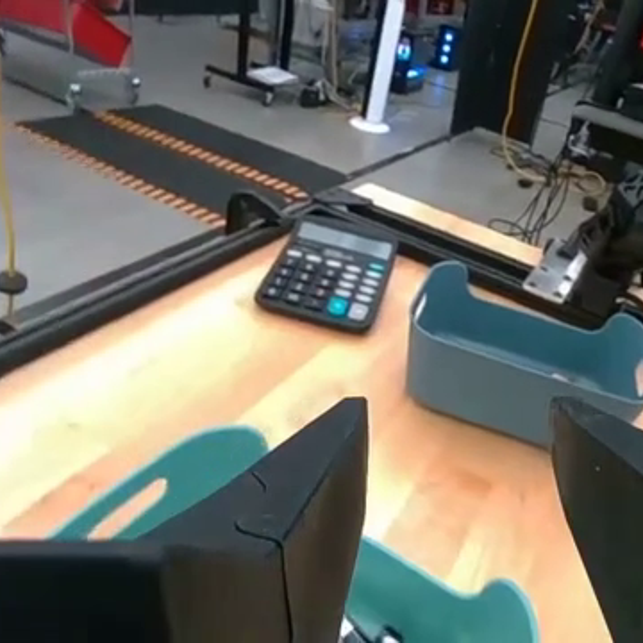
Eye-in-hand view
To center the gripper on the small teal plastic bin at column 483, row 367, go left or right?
Right.
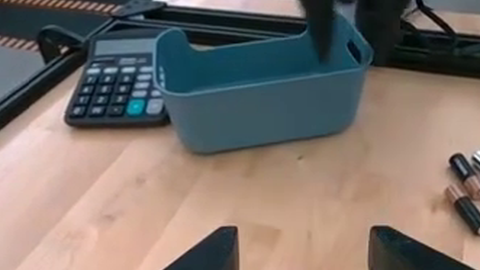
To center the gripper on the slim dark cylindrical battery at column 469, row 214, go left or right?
Right.
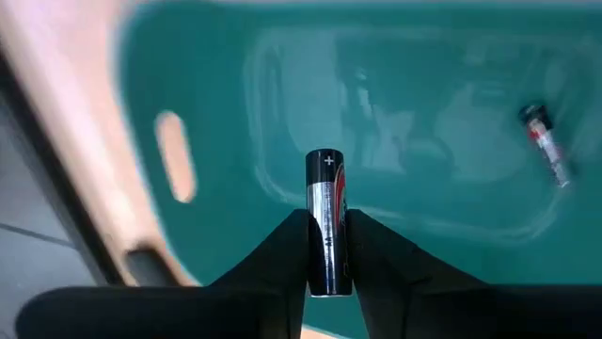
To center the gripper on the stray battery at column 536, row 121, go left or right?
Right.
